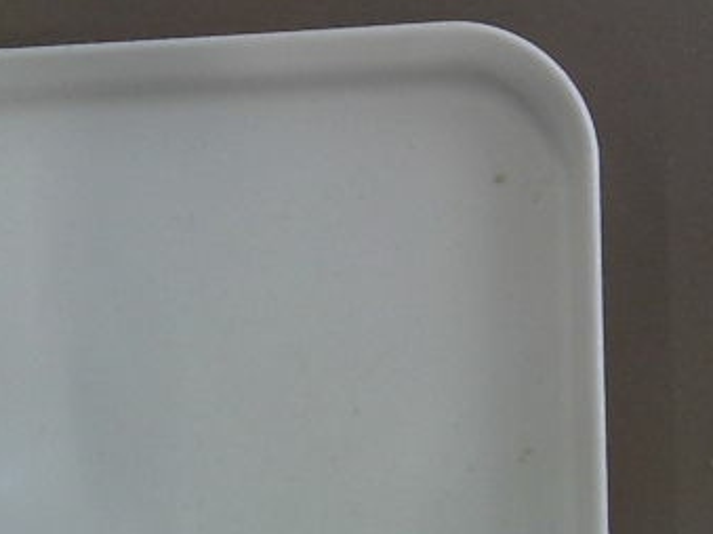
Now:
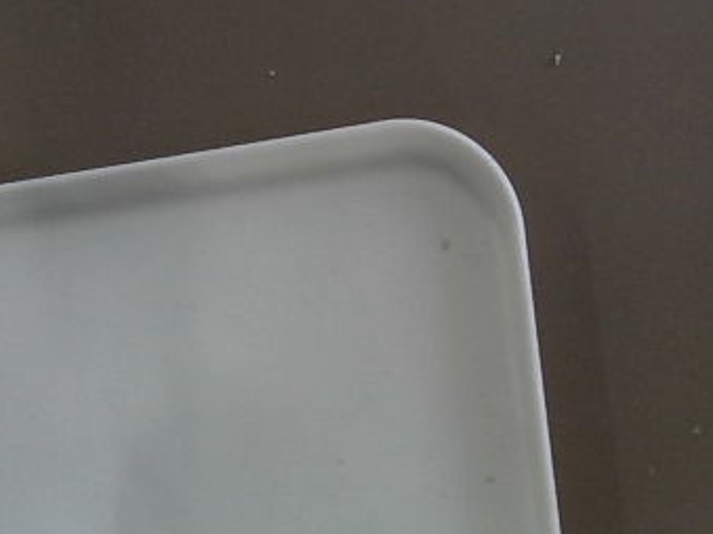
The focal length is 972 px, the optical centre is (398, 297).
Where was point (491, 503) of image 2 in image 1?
[524, 484]
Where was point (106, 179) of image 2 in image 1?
[103, 59]
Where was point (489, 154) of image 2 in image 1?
[565, 73]
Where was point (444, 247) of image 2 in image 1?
[501, 179]
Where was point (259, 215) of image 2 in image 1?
[283, 120]
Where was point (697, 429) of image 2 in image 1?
out of view
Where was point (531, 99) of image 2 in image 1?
[621, 16]
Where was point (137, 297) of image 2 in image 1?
[127, 203]
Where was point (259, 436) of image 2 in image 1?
[257, 380]
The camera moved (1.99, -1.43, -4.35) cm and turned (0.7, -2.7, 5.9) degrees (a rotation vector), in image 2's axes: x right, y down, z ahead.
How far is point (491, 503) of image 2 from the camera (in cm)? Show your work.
Same point in image 1: (524, 484)
Lens distortion: small
Without the rotation = (524, 484) rotated by (-0.7, 2.7, -5.9) degrees = (591, 481)
Parallax in x = 591 − 491 = 100 px
Pixels from centre = 591 − 398 = 193 px
Depth = (focal length × move right − pixels from centre × move ahead) / parallax = (972 × 1.99 − 193 × (-4.35)) / 100 = (1934.28 − (-839.55)) / 100 = 2773.83 / 100 = 27.7 cm
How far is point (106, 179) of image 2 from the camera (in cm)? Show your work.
Same point in image 1: (103, 59)
Lens distortion: small
Without the rotation = (103, 59) rotated by (-0.7, 2.7, -5.9) degrees = (131, 103)
Parallax in y = 103 − 179 = -76 px
Pixels from centre = 103 − 297 = -194 px
Depth = (focal length × move down − pixels from centre × move ahead) / parallax = (972 × (-1.43) − (-194) × (-4.35)) / (-76) = (-1389.96 − 843.9) / (-76) = -2233.86 / (-76) = 29.4 cm
